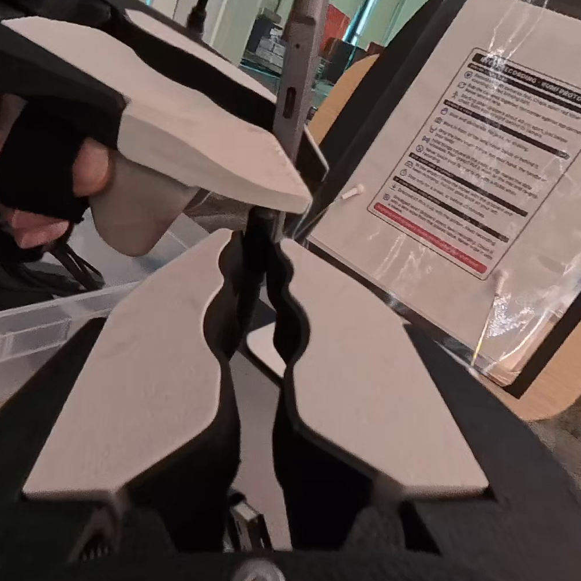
From the point at (98, 403), how far is the point at (63, 117)?
[A] 40mm
[B] 80mm
=> [B] 80mm
What distance is the point at (326, 29) from the camera at?
[A] 3807mm
[B] 5896mm
=> [A] 3807mm
What's nearer the camera in this picture, the point at (413, 123) or the point at (98, 403)?
[A] the point at (98, 403)
[B] the point at (413, 123)
=> [A] the point at (98, 403)
Hey, which is nearer the camera, the point at (124, 319) or the point at (81, 147)?
[A] the point at (81, 147)
[B] the point at (124, 319)
=> [B] the point at (124, 319)
distance from camera to the point at (14, 68)?
[A] 105mm
[B] 203mm
=> [A] 105mm
What distance is the point at (63, 117) from the camera at?
[A] 116mm
[B] 243mm
=> [A] 116mm
Using depth, how far is the point at (326, 29) from the point at (14, 68)?
[A] 2011mm
[B] 9184mm
[C] 941mm
[D] 4298mm
=> [D] 4298mm
